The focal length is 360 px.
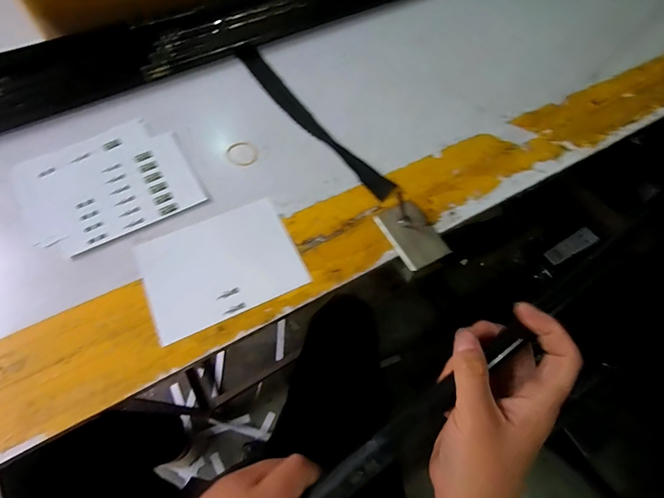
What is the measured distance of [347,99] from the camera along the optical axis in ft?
1.743

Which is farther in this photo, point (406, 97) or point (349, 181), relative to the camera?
point (406, 97)

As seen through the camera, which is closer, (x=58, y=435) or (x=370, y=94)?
(x=58, y=435)

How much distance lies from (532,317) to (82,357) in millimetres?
399

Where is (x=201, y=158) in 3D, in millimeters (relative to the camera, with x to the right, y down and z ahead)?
(-171, -118, 466)

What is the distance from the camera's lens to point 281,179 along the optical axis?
458mm

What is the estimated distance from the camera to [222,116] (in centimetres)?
48.9

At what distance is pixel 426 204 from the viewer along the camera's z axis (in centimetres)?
45.4

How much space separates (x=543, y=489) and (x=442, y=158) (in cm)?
105.7

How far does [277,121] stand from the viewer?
1.626 ft

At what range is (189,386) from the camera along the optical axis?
3.322ft

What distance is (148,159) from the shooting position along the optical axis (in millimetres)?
461

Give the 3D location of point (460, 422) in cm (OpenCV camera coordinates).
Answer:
(8.0, 10.9, 22.2)

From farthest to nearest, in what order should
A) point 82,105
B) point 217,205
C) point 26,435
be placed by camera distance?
point 82,105 > point 217,205 > point 26,435

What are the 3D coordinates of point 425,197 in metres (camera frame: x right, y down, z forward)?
(0.120, -0.067, 0.459)

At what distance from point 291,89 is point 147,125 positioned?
0.683ft

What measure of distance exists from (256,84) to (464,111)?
1.018ft

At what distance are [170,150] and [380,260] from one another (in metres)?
0.311

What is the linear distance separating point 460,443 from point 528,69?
1.950ft

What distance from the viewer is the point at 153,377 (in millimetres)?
341

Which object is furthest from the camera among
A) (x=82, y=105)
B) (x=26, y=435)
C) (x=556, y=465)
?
(x=556, y=465)

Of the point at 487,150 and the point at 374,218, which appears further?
the point at 487,150

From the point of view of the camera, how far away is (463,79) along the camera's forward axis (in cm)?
55.8
